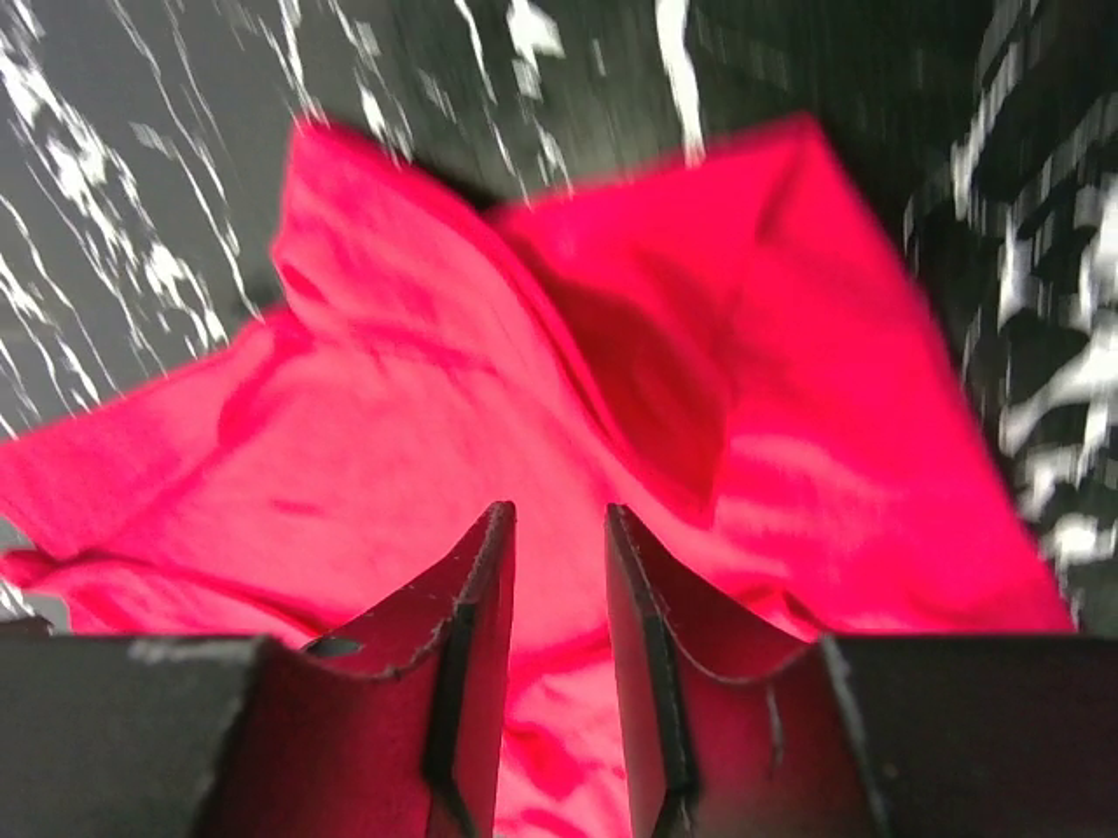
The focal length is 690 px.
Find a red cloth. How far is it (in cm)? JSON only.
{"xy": [701, 348], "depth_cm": 18.0}
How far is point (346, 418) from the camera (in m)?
0.27
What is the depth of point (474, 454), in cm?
24.3
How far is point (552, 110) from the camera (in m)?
0.17
